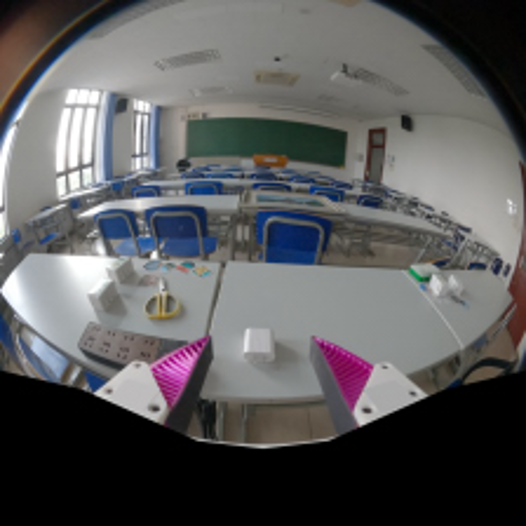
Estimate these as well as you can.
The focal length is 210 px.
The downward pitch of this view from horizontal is 30 deg.
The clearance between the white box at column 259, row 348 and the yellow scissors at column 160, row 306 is 15.3 cm.
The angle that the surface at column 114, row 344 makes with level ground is 1 deg.
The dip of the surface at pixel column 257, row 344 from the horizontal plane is 6 deg.
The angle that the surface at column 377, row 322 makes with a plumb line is 90 deg.
